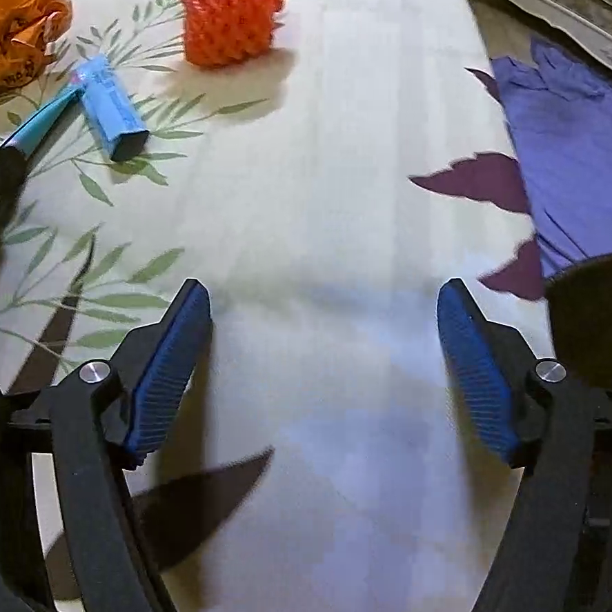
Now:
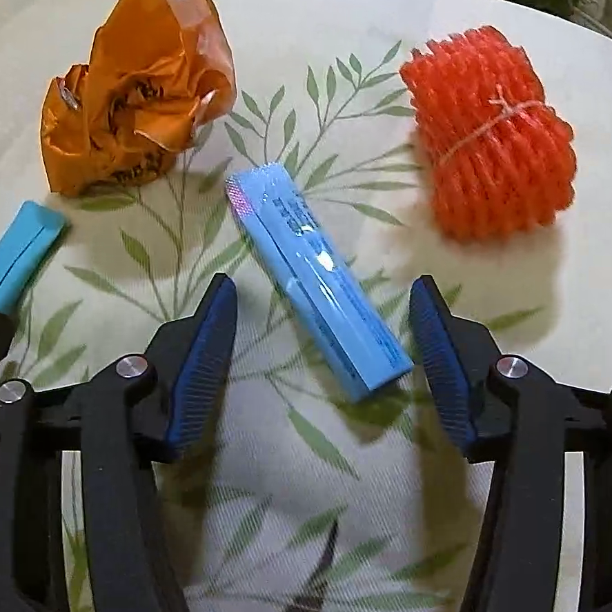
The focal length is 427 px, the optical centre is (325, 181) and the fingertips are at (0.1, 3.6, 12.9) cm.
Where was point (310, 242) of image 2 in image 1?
[105, 85]
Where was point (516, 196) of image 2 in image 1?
[221, 19]
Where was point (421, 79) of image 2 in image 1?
out of view
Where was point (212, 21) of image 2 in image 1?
out of view
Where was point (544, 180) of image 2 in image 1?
[241, 7]
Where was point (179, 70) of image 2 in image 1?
[34, 3]
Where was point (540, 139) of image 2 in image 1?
out of view
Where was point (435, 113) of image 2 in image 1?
out of view
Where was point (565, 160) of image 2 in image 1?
out of view
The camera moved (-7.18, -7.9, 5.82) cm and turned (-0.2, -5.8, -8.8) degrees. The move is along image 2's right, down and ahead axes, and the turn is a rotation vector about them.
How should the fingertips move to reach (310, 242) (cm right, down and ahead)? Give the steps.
Same point in image 1: (105, 85)
Lens distortion: too large to triangulate
Depth by eye: about 12.9 cm
Right of the camera = (x - centre x) * depth / focal length = (310 - 325) * 12.9 / 427 = -0.5 cm
Down from the camera = (y - centre y) * depth / focal length = (242 - 181) * 12.9 / 427 = 1.8 cm
From the fingertips = (right, down, depth) - fingertips = (-0.5, 1.8, 12.9) - (0.1, 3.6, 12.9) = (-0.6, -1.8, 0.0) cm
If I closed now, would that point be between the fingertips? maybe
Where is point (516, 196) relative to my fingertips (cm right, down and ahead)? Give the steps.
Same point in image 1: (221, 19)
Lens distortion: too large to triangulate
Depth by eye: about 11.5 cm
Right of the camera: about 5.6 cm
Down from the camera: about 0.4 cm
From the fingertips = (right, down, depth) - fingertips = (5.6, 0.4, 11.5) - (0.1, 3.6, 12.9) = (5.5, -3.2, -1.4) cm
If I closed now, would that point be between the fingertips? no
